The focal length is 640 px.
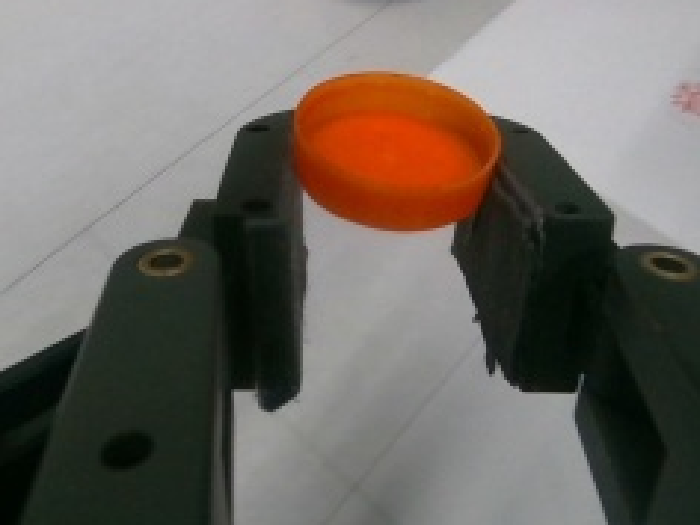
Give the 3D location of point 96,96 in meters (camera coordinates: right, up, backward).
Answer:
(-0.074, 0.049, -0.183)

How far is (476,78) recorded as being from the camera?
19.4 centimetres

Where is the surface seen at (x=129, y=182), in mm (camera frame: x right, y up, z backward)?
(-59, 21, -169)

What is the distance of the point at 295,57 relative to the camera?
0.195 metres

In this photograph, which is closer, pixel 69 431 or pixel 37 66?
pixel 69 431

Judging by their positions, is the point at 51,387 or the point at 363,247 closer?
the point at 51,387

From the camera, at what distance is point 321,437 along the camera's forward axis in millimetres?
139

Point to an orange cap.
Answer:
(395,170)

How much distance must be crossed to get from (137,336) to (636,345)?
1.90 inches

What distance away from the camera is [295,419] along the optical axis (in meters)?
0.140

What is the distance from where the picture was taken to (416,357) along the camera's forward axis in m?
0.149

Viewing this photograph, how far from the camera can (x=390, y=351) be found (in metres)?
0.149

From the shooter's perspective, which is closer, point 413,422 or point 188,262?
point 188,262

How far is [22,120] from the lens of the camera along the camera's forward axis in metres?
0.177

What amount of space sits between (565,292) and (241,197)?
0.129ft

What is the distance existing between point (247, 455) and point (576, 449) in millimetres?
70

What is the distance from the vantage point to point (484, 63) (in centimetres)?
19.7
